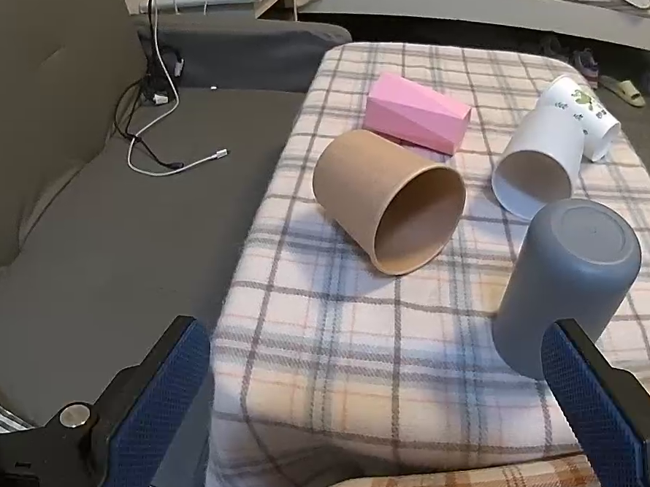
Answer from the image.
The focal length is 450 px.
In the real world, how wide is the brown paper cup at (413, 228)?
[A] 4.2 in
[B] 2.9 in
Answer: B
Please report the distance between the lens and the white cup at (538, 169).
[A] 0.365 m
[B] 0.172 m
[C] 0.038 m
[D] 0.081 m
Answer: A
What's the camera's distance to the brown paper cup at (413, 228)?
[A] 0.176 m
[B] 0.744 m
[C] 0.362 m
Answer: C
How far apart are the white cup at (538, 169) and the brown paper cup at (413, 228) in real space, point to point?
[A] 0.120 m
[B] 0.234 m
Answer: A
